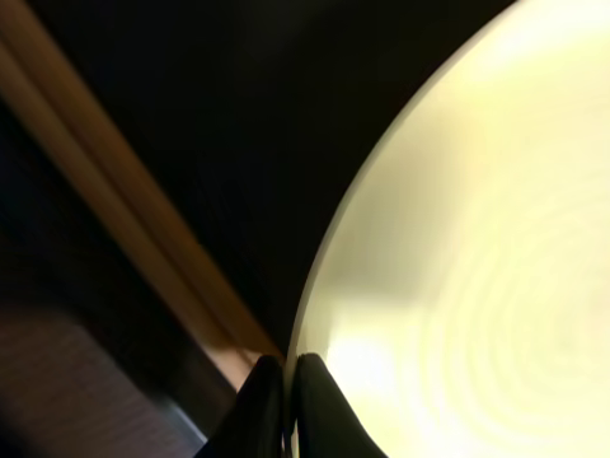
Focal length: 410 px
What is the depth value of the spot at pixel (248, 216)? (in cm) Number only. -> 10.3
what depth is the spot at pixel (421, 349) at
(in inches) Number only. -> 4.2
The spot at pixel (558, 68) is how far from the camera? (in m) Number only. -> 0.096
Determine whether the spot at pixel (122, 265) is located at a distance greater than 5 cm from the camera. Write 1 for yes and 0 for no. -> 1
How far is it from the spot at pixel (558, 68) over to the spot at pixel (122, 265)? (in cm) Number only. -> 11.2
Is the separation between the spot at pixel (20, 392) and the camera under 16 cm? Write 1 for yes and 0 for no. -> 1
